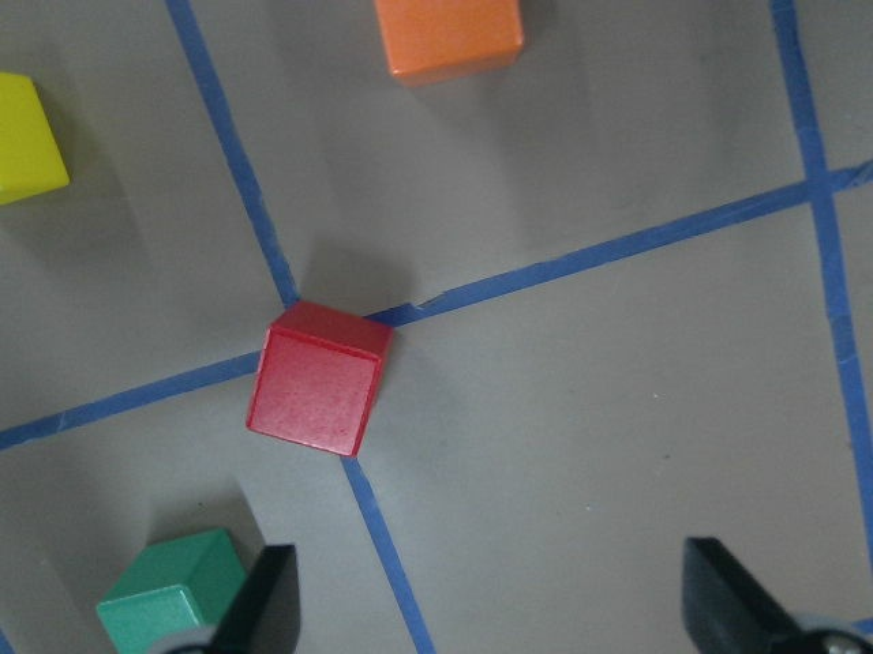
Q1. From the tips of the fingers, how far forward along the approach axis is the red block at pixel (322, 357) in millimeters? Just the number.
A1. 102

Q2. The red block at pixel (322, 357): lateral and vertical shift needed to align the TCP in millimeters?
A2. 60 left, then 37 up

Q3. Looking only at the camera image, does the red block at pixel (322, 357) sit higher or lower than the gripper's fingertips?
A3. higher

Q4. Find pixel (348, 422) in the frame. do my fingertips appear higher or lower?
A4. lower

